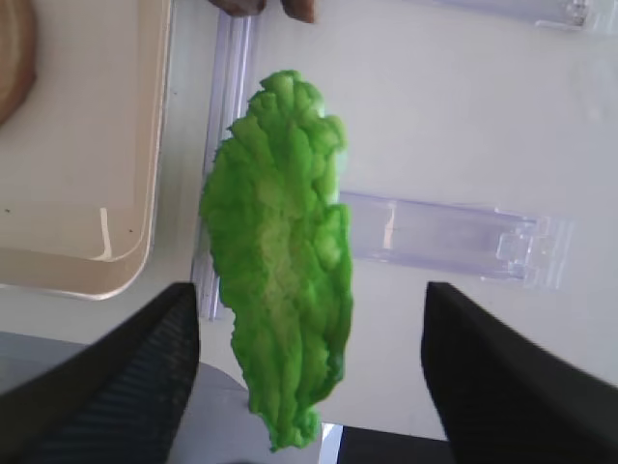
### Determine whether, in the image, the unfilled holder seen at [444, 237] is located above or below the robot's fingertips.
above

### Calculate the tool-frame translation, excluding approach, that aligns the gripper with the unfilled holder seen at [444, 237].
6.9 cm right and 3.1 cm down

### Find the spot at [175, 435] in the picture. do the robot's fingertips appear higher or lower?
higher

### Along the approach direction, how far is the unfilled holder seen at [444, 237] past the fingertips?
11.6 cm

